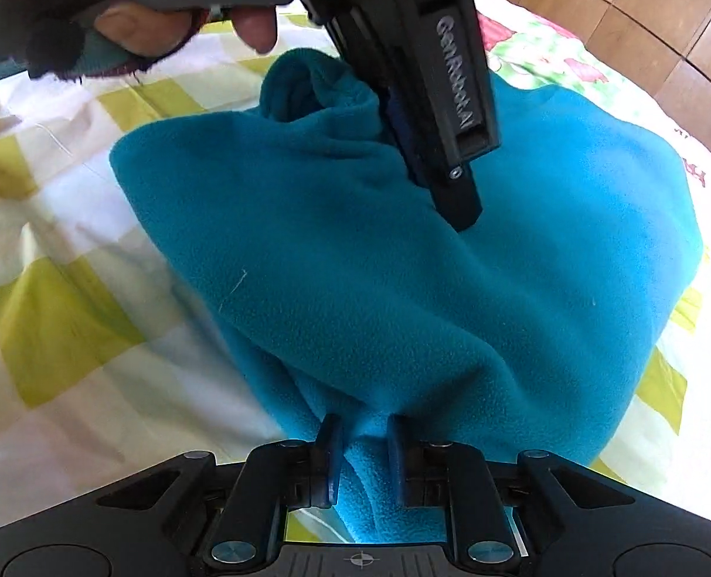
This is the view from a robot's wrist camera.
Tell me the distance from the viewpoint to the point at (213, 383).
About 14.5 cm

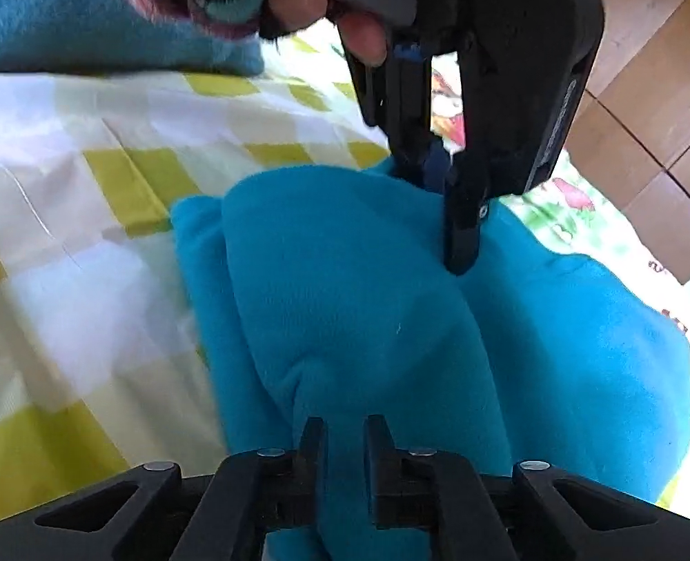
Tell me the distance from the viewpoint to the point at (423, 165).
About 22.1 cm

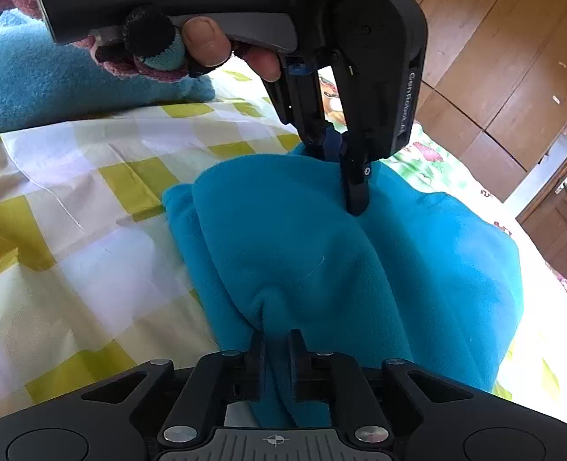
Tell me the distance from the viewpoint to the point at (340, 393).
About 6.8 cm

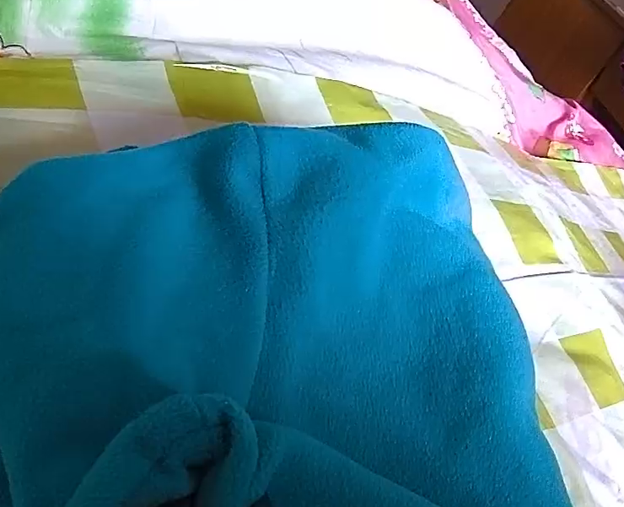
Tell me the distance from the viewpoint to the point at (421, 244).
About 25.2 cm

